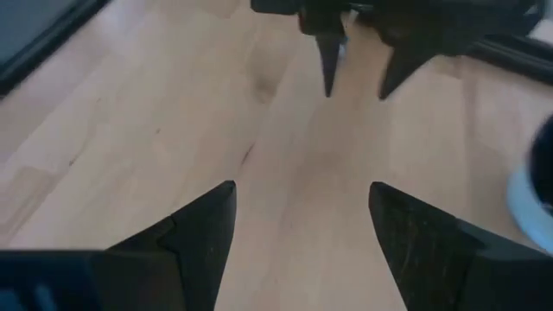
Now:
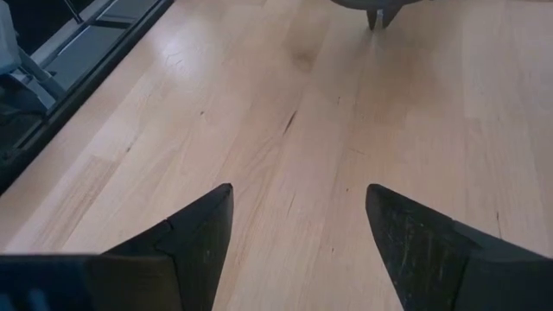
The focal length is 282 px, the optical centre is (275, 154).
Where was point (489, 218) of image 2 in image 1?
hidden
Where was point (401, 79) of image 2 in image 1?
[346, 125]
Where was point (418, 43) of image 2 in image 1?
[363, 92]
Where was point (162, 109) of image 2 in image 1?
[111, 120]
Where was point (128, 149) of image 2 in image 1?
[70, 163]
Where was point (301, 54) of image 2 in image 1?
[262, 83]
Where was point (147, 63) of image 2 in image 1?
[93, 59]
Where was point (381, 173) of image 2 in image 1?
[322, 214]
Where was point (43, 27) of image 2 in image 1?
out of view
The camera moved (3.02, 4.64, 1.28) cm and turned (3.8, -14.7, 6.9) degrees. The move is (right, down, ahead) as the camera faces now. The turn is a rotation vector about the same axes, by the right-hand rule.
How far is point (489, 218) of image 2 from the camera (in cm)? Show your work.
Match in image 1: hidden, so can't triangulate
Estimated depth ≈ 19.1 cm
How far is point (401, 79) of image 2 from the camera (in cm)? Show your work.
Match in image 1: (346, 125)
Lens distortion: small
Corrected for the turn = (346, 125) rotated by (-3.8, 14.7, -6.9) degrees = (426, 128)
Shift in y = 128 − 79 = 49 px
Pixels from centre = 128 − 154 = -26 px
Depth = (focal length × move down − pixels from centre × move ahead) ÷ shift = (282 × 4.64 − (-26) × 1.28) ÷ 49 = (1308.48 − (-33.28)) ÷ 49 = 1341.76 ÷ 49 = 27.4 cm
